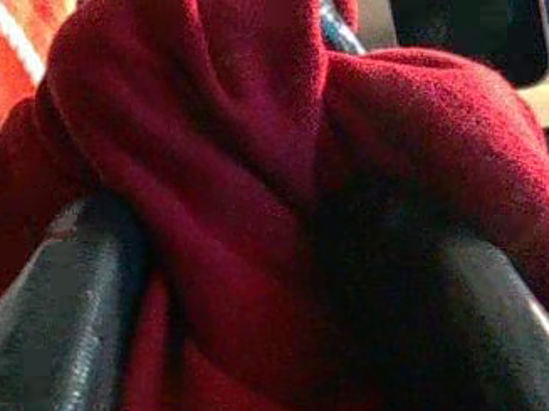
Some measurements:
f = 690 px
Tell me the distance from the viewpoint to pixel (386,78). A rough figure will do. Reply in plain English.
Pixel (386,78) sits about 9 centimeters away.
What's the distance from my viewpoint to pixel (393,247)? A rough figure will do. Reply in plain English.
Depth: 8 centimeters.
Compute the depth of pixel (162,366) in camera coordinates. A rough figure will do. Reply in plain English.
Looks like 8 centimeters.
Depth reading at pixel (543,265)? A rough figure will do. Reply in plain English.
Roughly 8 centimeters from the viewpoint.
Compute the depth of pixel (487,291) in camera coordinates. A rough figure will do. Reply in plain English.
Approximately 7 centimeters.
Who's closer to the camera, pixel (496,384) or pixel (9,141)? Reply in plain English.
Pixel (496,384) is nearer.
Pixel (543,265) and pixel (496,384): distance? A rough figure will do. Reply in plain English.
I get 2 centimeters.
